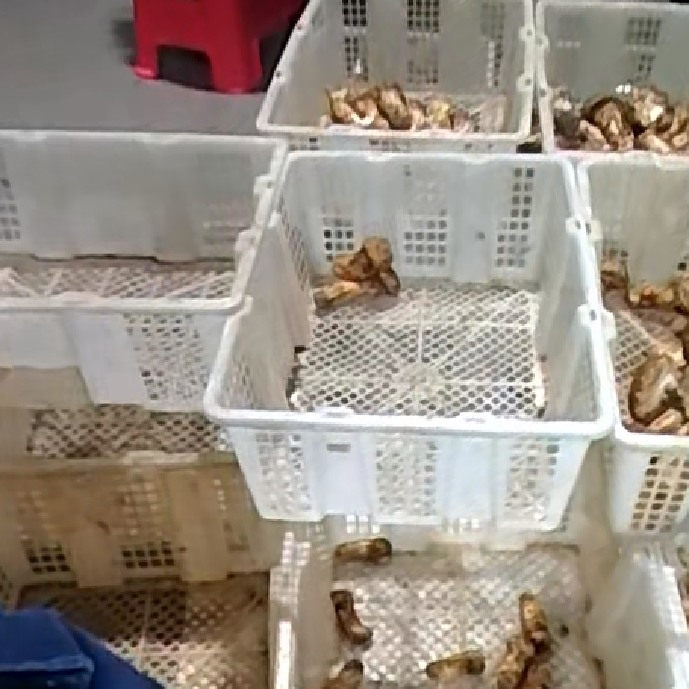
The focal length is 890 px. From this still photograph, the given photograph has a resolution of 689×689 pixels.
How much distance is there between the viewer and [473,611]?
3.252 ft

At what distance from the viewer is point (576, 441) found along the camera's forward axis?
2.433 ft

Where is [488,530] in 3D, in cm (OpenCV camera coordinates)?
(17.6, 22.8, 107.3)

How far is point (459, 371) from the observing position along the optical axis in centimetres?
104.4

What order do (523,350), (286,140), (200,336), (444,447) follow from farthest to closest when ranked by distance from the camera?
(286,140), (523,350), (200,336), (444,447)

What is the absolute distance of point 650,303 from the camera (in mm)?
1086

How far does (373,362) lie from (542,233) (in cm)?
27.9

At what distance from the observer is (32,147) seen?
1.204 m

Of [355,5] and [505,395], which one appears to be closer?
[505,395]

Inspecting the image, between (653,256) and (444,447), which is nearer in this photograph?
(444,447)

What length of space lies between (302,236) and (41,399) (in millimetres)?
362

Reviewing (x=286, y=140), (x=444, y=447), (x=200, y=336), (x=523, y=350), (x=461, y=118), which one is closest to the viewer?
(x=444, y=447)

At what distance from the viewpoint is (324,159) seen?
113.9 cm

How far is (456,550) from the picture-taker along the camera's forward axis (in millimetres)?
1049

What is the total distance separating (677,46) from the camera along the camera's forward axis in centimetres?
143.9

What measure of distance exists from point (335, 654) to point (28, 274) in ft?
2.187

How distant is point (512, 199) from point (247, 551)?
52.7cm

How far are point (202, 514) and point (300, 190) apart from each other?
39.6cm

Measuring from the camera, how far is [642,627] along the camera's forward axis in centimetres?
82.9

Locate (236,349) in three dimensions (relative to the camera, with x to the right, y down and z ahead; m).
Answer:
(-0.103, 0.005, 0.871)

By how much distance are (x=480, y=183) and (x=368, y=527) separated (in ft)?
1.451

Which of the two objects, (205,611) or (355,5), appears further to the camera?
(355,5)

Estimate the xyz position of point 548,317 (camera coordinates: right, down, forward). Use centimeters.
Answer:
(23.8, -3.2, 103.2)
